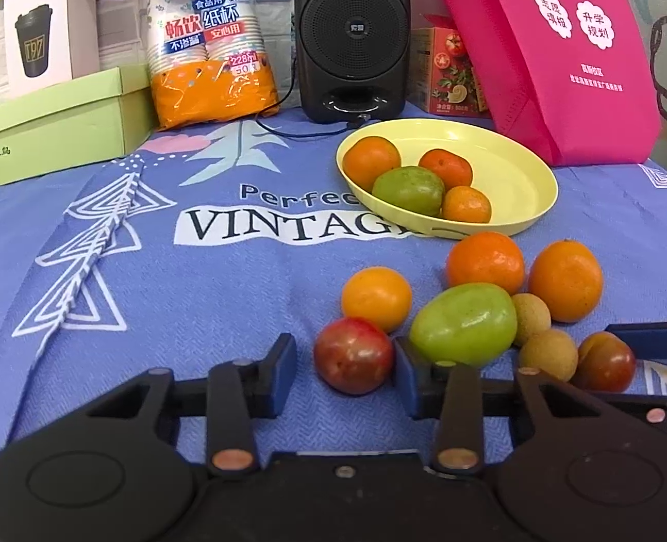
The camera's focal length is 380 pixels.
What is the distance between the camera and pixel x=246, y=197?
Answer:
26.6 cm
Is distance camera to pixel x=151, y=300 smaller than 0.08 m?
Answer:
no
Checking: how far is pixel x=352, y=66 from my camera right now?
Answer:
37.0 cm
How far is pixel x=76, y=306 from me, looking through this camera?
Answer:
17.8 cm
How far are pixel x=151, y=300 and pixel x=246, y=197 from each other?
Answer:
11.1 cm
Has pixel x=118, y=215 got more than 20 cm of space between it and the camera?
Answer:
yes
